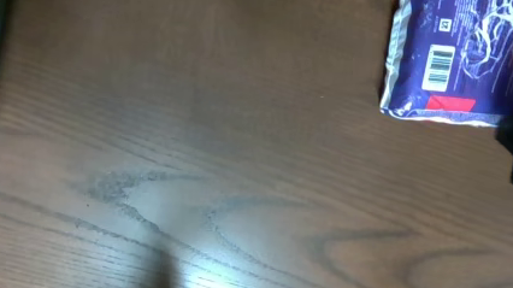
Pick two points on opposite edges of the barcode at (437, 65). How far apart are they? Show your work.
Actual span ≈ 3.2 cm
Edges: (433, 90), (442, 46)
Span in pixels = √((442 - 433)² + (90 - 46)²) = 45 px
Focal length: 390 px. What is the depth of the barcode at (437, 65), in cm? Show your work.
Distance = focal length · actual span / span in pixels = 390 · 3.2 / 45 = 27.7 cm
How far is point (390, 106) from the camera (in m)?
0.325
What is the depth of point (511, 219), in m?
0.395
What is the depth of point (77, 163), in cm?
34.9
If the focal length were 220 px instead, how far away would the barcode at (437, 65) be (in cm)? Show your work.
Distance = focal length · actual span / span in pixels = 220 · 3.2 / 45 = 15.6 cm
